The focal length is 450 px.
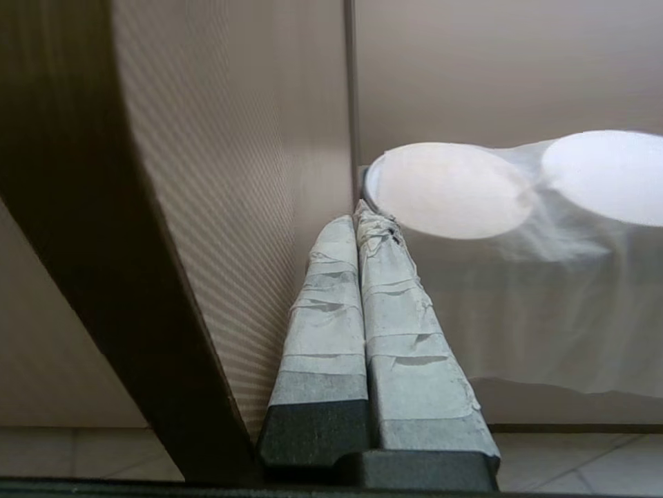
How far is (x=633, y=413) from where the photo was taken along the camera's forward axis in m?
0.813

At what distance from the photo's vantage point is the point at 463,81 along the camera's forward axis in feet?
2.599

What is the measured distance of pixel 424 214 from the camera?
629mm

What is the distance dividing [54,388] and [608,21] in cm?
115.5

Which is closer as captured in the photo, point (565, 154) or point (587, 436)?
point (565, 154)

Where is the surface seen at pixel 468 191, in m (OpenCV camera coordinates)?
(0.202, -0.084, 0.661)

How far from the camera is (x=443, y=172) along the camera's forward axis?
2.298ft

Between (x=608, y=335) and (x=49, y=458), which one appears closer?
(x=608, y=335)

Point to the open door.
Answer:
(82, 227)

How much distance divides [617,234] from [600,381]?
0.904ft

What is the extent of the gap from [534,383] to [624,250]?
0.275m

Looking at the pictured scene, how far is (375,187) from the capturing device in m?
0.685

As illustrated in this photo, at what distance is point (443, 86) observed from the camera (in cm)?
79.9

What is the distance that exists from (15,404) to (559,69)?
1.202 metres

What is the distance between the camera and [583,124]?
831 millimetres

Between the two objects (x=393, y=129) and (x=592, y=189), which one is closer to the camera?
(x=592, y=189)

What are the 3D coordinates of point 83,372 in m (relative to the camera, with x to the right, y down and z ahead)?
(-0.442, 0.219, 0.771)

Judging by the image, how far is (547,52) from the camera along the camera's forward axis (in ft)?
2.475
